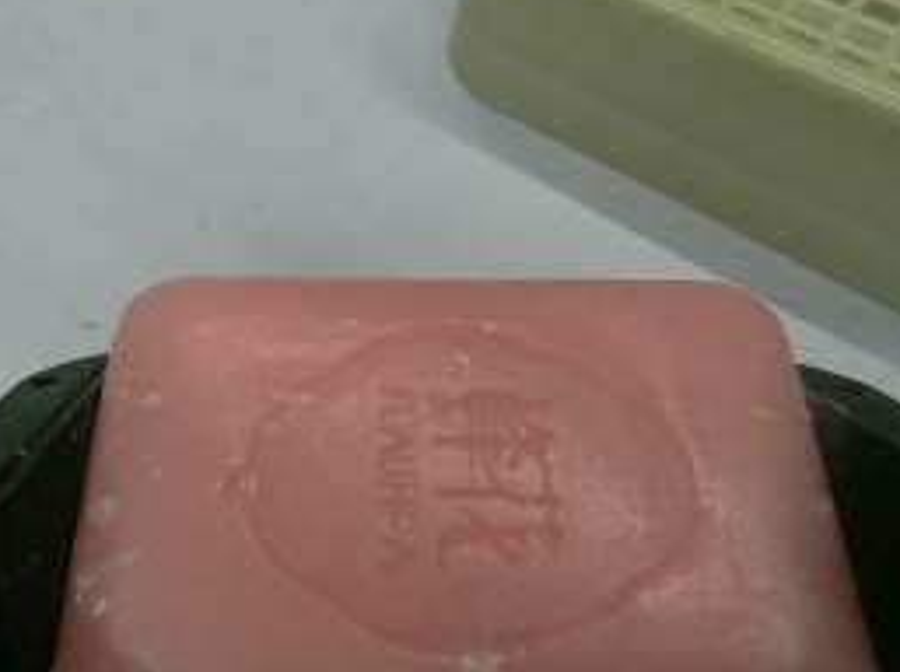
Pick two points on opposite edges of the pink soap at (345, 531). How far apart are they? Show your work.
True size ~ 7.1 cm
Opposite edges: (78, 531), (835, 531)
Apparent size = 835 - 78 = 757 px
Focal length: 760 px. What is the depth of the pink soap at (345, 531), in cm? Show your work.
Distance from the camera = focal length * true size / apparent size = 760 * 7.1 / 757 = 7.1 cm
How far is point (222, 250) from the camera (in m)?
0.14
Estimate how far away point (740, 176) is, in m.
0.13
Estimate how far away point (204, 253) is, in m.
0.14
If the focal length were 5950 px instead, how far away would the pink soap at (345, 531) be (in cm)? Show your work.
Distance from the camera = focal length * true size / apparent size = 5950 * 7.1 / 757 = 55.8 cm
